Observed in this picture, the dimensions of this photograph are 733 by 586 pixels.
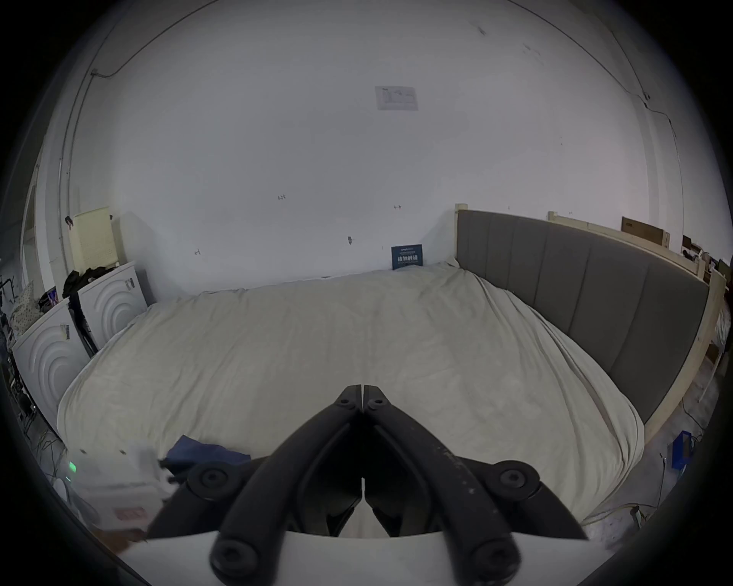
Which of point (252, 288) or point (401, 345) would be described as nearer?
point (401, 345)

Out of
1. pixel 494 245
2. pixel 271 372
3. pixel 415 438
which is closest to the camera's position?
pixel 415 438

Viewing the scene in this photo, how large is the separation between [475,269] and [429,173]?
1.909ft

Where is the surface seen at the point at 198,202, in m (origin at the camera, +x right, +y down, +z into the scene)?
(-1.017, -0.552, 0.971)

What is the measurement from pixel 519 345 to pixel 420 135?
1103mm

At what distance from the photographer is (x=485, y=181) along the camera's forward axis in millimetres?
1049

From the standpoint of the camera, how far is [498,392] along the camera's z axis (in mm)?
355

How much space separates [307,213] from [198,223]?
718 millimetres

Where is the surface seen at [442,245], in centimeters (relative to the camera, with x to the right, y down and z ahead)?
(43.7, -28.0, 118.8)

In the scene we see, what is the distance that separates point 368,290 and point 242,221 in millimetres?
821

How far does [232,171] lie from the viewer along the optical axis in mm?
935

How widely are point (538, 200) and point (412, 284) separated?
116.9cm

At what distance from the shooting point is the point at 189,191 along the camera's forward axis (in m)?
0.934

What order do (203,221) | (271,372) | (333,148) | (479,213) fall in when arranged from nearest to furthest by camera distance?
(271,372)
(479,213)
(333,148)
(203,221)

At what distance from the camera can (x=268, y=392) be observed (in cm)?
42.3

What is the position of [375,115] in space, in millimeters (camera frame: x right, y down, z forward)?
(45, -937, 888)

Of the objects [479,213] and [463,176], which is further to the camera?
[463,176]

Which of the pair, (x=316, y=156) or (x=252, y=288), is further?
(x=252, y=288)

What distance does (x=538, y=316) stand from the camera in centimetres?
48.1

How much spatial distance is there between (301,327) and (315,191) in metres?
0.739

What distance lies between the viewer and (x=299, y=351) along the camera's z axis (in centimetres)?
55.5

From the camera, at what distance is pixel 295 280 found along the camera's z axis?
1206mm

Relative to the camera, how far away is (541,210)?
1118 mm
